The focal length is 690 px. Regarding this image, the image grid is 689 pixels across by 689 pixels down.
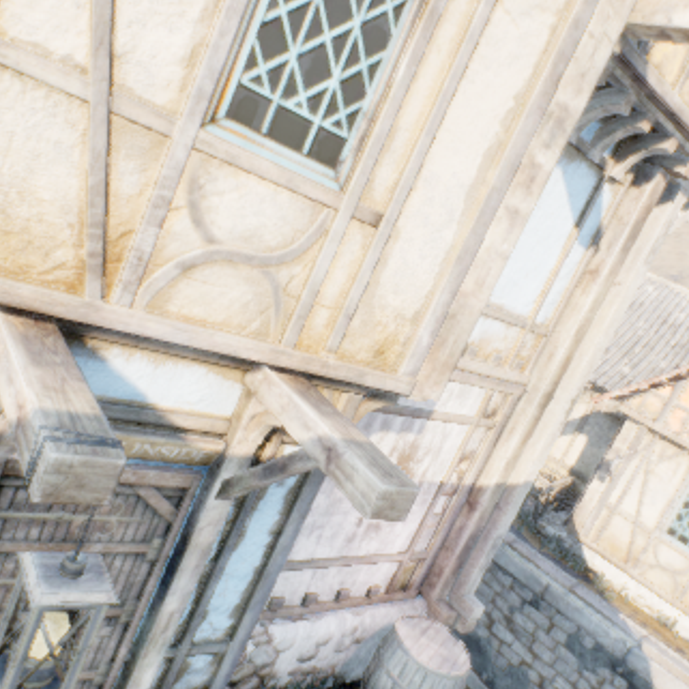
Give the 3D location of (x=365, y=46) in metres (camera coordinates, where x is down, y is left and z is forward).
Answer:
(-1.55, -0.13, 3.62)

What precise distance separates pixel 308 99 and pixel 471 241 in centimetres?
149

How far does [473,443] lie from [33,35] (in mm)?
6021

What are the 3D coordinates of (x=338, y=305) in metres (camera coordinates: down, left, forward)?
(-0.23, 0.02, 4.22)

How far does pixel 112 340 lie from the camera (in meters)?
3.75

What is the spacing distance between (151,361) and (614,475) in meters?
12.1

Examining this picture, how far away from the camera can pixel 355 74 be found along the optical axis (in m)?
3.65

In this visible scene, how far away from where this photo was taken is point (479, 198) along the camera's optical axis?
174 inches

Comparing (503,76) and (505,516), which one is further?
(505,516)

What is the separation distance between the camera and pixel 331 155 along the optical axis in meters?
3.78

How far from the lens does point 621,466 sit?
14120 mm

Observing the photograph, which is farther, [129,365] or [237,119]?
[129,365]

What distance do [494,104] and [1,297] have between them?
9.63ft

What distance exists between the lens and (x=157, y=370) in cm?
401

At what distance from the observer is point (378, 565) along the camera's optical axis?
25.1ft

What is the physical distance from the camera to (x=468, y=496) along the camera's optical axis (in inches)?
323

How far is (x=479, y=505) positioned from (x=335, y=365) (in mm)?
4459

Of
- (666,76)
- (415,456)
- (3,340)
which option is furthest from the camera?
(415,456)

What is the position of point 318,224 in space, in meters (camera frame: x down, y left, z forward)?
(-0.68, 0.13, 3.91)

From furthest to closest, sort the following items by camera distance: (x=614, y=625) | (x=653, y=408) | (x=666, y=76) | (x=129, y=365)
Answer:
(x=653, y=408) > (x=614, y=625) > (x=666, y=76) > (x=129, y=365)

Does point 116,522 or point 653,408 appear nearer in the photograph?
point 116,522

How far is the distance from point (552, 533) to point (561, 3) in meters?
12.7

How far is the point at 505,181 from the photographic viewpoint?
14.5ft
